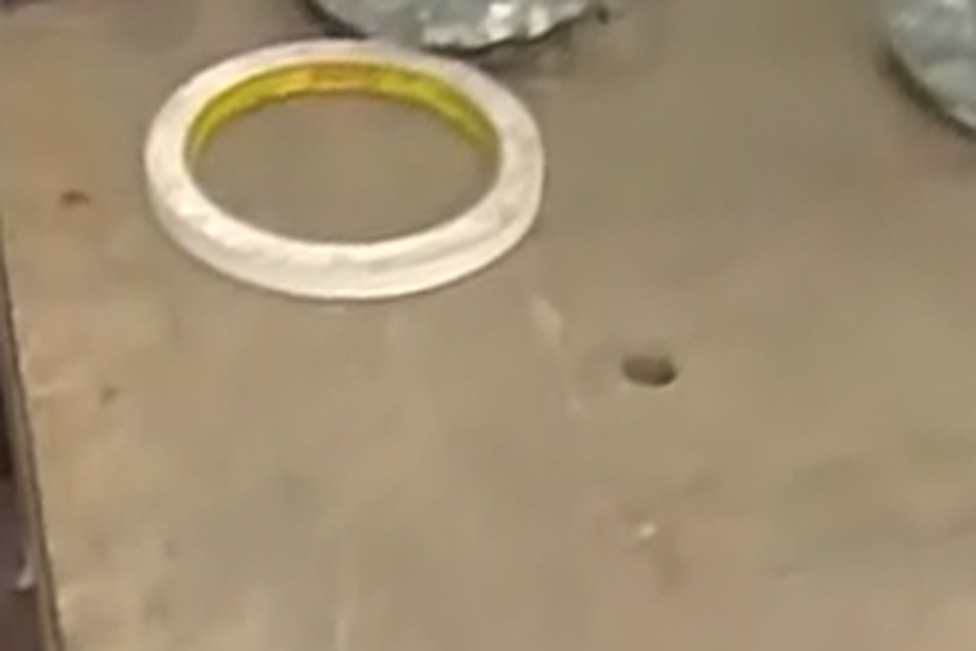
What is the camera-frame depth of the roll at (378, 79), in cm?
56.7
